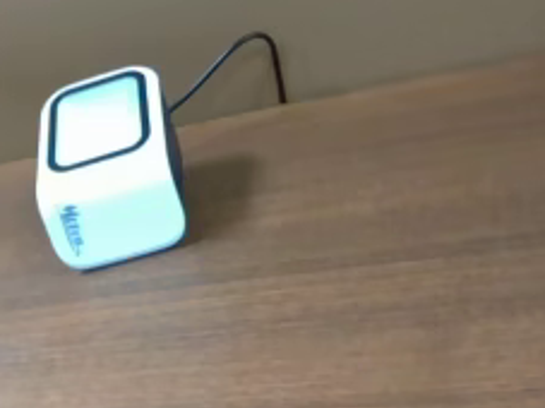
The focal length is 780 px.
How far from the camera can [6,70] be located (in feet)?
2.164

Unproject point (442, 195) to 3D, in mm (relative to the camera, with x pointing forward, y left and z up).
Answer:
(470, -99, 6)

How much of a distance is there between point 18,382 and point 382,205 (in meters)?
0.235

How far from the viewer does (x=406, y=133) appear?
1.784ft

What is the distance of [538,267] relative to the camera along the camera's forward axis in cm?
39.5

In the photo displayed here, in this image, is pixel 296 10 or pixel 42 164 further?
pixel 296 10

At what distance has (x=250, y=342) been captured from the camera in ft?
1.326

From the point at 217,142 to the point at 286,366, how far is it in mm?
271

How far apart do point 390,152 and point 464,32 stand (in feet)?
0.429

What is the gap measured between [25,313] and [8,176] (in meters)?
0.232

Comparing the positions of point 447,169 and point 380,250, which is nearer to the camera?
point 380,250

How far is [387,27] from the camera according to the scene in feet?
1.957

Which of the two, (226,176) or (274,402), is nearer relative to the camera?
(274,402)

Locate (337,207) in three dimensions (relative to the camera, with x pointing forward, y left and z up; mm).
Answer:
(490, -39, -1)

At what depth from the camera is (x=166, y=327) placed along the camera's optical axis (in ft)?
1.425

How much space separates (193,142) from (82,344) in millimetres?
233

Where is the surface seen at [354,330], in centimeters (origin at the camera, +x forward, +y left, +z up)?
(39.3, -3.9, -6.1)

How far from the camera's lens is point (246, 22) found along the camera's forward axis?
608 millimetres

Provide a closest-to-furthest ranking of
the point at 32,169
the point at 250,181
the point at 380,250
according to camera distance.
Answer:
the point at 380,250
the point at 250,181
the point at 32,169

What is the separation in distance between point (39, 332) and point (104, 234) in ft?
0.238

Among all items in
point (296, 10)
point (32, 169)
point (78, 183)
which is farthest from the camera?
point (32, 169)

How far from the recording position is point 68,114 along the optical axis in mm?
529

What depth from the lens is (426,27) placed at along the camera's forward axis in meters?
0.593
